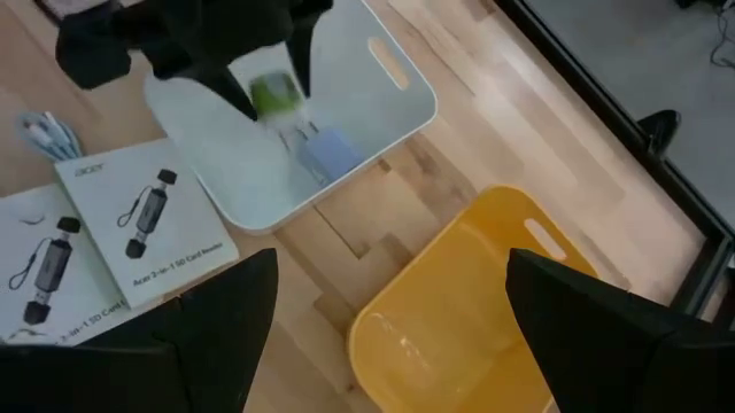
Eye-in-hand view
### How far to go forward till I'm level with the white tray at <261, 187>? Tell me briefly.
To be level with the white tray at <261, 187>, the gripper must still advance 8.8 inches.

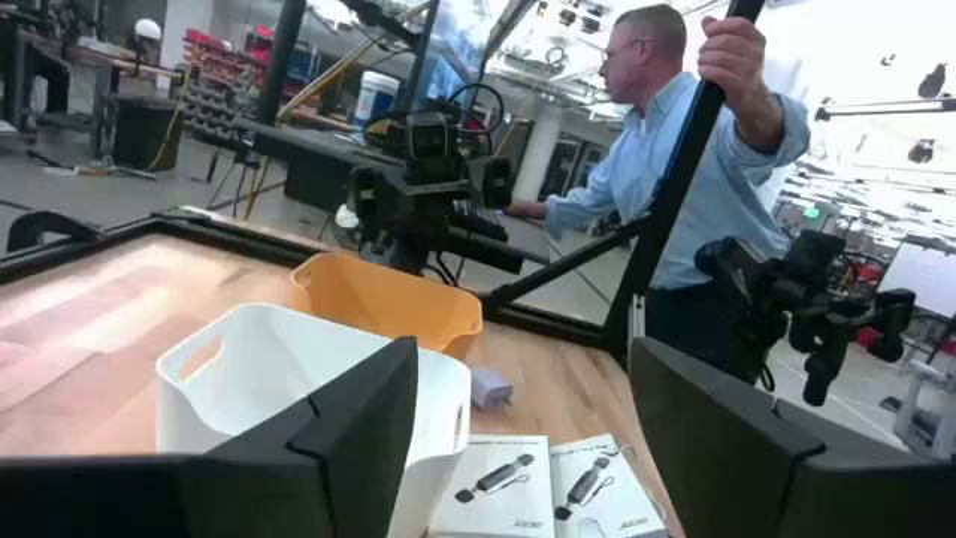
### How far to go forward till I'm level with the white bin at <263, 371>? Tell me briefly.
To be level with the white bin at <263, 371>, the gripper must still advance 10.1 inches.

